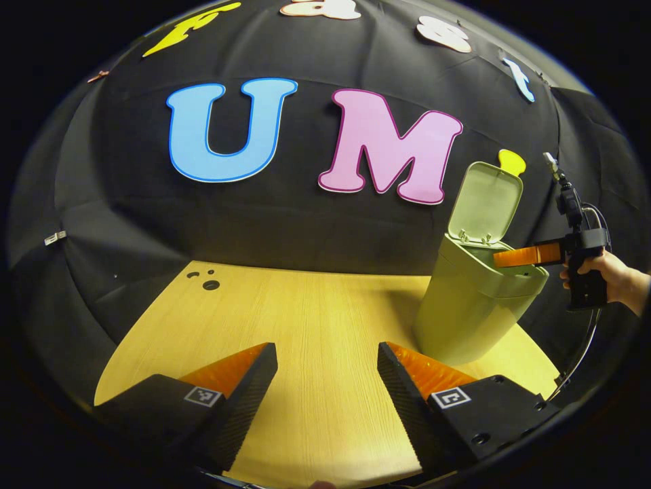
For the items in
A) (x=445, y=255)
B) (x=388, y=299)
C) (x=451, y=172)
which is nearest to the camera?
(x=445, y=255)

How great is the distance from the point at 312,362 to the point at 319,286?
11.81 inches

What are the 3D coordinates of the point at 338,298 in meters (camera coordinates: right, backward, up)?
(0.036, -0.607, -0.176)

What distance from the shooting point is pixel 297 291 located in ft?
2.029

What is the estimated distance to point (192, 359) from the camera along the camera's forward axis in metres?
0.322

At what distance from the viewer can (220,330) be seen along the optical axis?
42.3 centimetres

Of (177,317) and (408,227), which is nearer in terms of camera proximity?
(177,317)

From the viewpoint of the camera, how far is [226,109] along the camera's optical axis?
0.371 meters

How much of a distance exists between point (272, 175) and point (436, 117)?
18.12 inches

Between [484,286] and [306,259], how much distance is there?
19.37 inches

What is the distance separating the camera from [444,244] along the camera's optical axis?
399 mm

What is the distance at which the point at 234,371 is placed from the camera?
95 millimetres

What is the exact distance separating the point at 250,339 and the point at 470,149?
787mm

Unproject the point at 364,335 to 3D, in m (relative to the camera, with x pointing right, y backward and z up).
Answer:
(0.093, -0.473, -0.245)

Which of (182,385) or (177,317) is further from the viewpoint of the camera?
(177,317)

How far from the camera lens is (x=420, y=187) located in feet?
1.723

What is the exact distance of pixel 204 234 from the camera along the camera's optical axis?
0.587 meters

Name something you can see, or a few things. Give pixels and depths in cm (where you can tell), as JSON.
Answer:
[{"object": "bin", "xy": [467, 312], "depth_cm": 29.8}, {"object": "cable", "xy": [587, 350]}, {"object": "lid", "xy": [486, 204], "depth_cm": 38.0}, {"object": "wooden table", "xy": [298, 319], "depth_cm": 50.4}]
